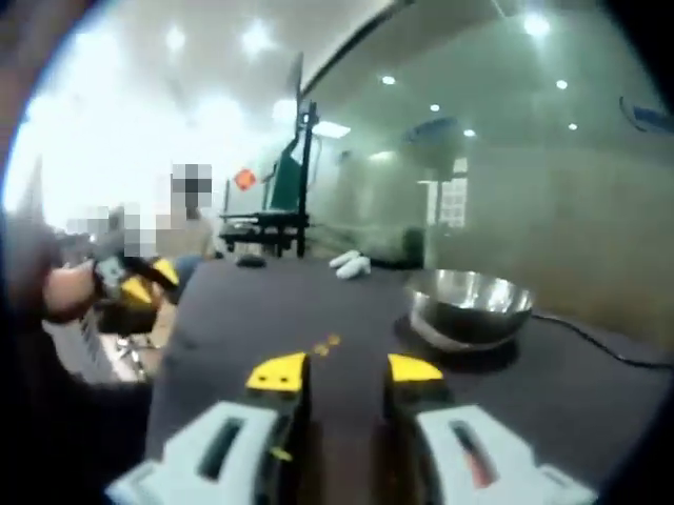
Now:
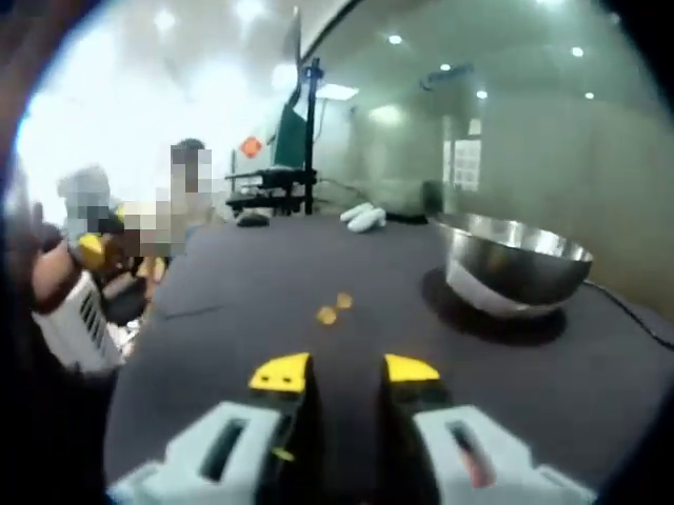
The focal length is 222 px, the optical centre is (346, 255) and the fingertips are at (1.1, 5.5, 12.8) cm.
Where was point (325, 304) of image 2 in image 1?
[320, 343]
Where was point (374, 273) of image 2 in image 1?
[358, 317]
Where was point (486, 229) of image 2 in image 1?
[449, 283]
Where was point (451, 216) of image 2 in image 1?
[422, 272]
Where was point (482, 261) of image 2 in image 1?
[435, 315]
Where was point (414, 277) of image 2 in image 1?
[390, 320]
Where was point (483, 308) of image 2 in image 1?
[438, 347]
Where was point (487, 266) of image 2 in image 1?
[438, 319]
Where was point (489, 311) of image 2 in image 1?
[442, 349]
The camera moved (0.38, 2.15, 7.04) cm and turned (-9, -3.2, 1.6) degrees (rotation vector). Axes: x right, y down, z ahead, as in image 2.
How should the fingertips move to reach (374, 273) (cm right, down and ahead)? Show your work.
Match in image 1: (358, 317)
Lens distortion: small
Without the rotation = (358, 317) rotated by (9, 3.2, -1.6) degrees = (371, 280)
Parallax in y = 280 - 273 = 7 px, too small to triangulate
Depth by eye: about 30.8 cm
Right of the camera = (x - centre x) * depth / focal length = (374 - 346) * 30.8 / 222 = 3.9 cm
Down from the camera = (y - centre y) * depth / focal length = (273 - 255) * 30.8 / 222 = 2.5 cm
From the fingertips = (right, down, depth) - fingertips = (3.9, 2.5, 30.8) - (1.1, 5.5, 12.8) = (2.8, -3.0, 18.0) cm
Between the fingers? no
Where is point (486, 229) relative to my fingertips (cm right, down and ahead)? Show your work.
Match in image 1: (449, 283)
Lens distortion: too large to triangulate
Depth by eye: about 26.0 cm
Right of the camera: about 19.1 cm
Down from the camera: about -3.5 cm
From the fingertips = (right, down, depth) - fingertips = (19.1, -3.5, 26.0) - (1.1, 5.5, 12.8) = (18.0, -9.0, 13.2) cm
Between the fingers? no
